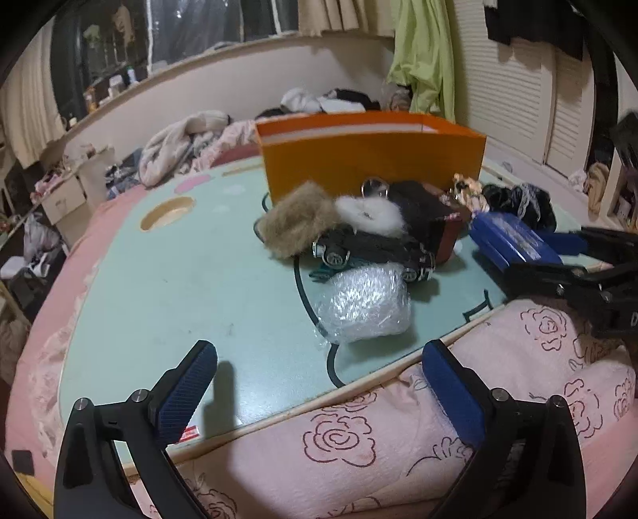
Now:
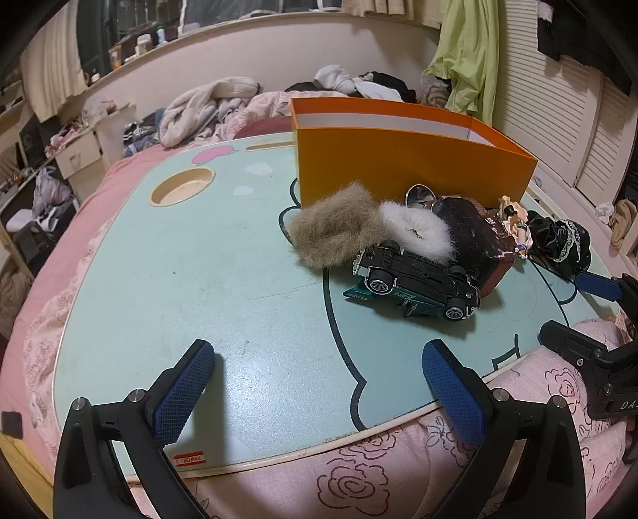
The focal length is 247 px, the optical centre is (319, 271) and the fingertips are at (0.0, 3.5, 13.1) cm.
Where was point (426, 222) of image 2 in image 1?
[377, 206]
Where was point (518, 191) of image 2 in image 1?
[472, 169]
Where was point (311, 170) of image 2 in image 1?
[277, 180]
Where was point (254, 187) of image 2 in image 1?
[230, 205]
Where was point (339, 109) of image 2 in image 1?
[300, 125]
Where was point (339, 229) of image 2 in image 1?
[297, 220]
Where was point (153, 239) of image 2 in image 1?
[145, 258]
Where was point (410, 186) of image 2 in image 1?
[364, 180]
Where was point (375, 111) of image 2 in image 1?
[333, 122]
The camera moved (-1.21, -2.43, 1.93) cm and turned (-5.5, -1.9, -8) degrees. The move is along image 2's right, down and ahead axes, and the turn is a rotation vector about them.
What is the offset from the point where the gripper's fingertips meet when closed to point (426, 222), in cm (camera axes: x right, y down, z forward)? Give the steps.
Match in image 1: (377, 206)
Lens distortion: small
With the camera's turn undone = (377, 206) rotated by (5.5, 1.9, 8) degrees = (398, 189)
Disparity in y = 189 - 222 = -33 px
Pixels from centre = 189 - 271 = -82 px
Depth = (focal length * move down - pixels from centre * move ahead) / disparity = (247 * (-2.43) - (-82) * 1.93) / (-33) = (-600.21 - (-158.26)) / (-33) = -441.95 / (-33) = 13.4 cm
Right of the camera: about 6.3 cm
Down from the camera: about -2.9 cm
From the fingertips = (right, down, depth) - fingertips = (6.3, -2.9, 13.4) - (0.0, 3.5, 13.1) = (6.3, -6.4, 0.3) cm
Would closing now pinch that exact spot? no
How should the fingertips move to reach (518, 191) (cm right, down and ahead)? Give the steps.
Match in image 1: (472, 169)
Lens distortion: too large to triangulate
Depth: about 17.7 cm
Right of the camera: about 20.0 cm
Down from the camera: about -8.0 cm
From the fingertips = (right, down, depth) - fingertips = (20.0, -8.0, 17.7) - (0.0, 3.5, 13.1) = (20.0, -11.5, 4.6) cm
Would closing now pinch that exact spot? no
